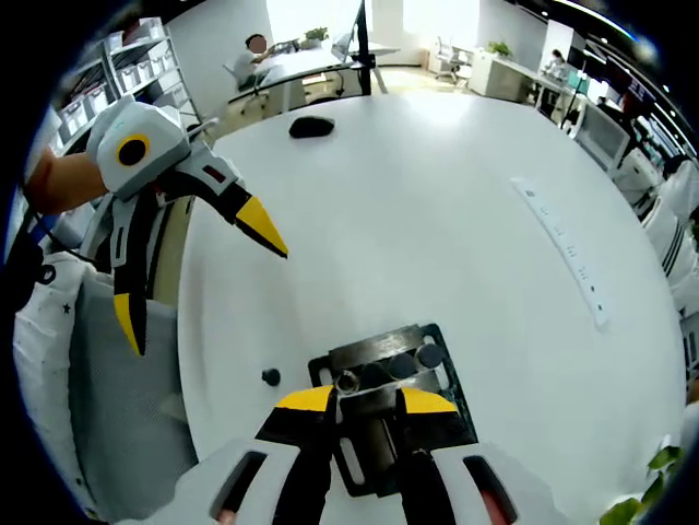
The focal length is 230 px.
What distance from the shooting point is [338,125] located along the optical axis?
42.0 cm

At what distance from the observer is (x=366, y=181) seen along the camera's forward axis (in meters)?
0.328

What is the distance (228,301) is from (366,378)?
0.197 meters

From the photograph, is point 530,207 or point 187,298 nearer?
point 187,298

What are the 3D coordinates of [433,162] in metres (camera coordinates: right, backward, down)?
(0.124, -0.346, -0.199)

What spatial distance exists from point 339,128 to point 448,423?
1.672 feet

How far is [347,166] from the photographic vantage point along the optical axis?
34.6cm

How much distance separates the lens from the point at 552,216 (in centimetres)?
29.2

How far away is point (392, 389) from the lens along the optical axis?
16.3 cm

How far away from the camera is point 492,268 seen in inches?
10.01

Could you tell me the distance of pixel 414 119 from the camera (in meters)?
0.423

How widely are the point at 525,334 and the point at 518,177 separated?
300 mm

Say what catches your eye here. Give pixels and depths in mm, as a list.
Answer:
- stopper (270, 377): 203 mm
- vise (372, 348): 181 mm

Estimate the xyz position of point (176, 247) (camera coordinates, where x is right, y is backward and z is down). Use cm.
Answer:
(-127.5, -122.4, -22.0)

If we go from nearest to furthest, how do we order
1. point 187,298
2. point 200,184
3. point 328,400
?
1. point 328,400
2. point 200,184
3. point 187,298

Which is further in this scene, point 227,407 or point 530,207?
point 530,207

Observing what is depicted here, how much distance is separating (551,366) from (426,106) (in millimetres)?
618

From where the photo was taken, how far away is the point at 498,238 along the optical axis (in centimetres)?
27.3
